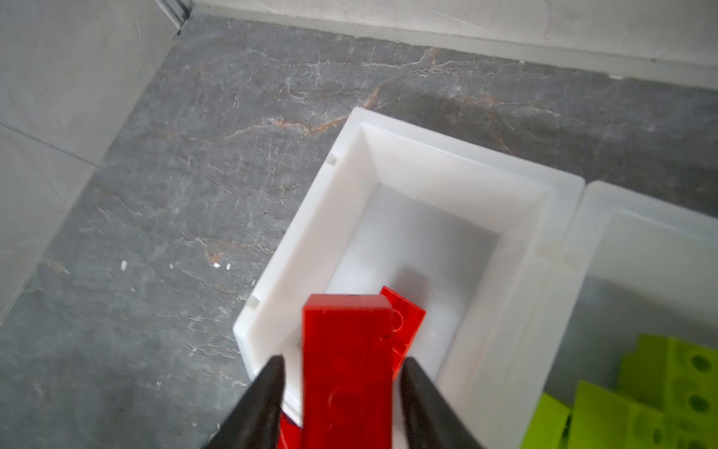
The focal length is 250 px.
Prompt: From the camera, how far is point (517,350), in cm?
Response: around 9.9 cm

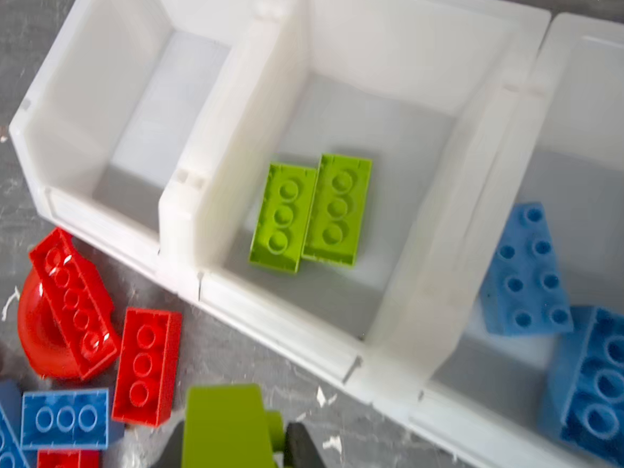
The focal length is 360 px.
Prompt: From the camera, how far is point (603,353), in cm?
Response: around 20.1 cm

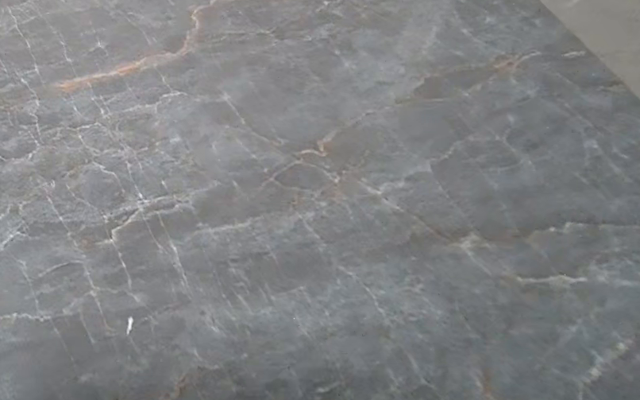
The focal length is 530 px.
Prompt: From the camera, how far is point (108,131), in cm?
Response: around 23.8 cm

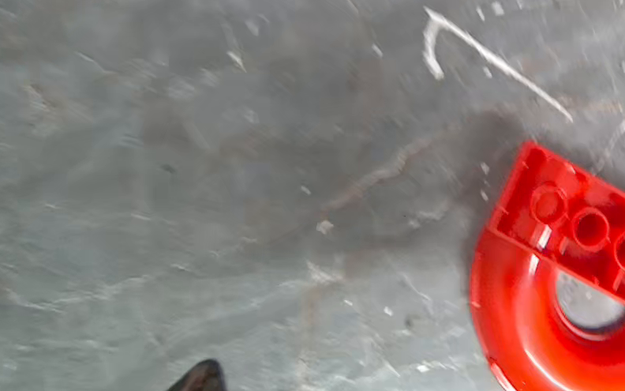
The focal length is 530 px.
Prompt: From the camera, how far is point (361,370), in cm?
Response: around 20.6 cm

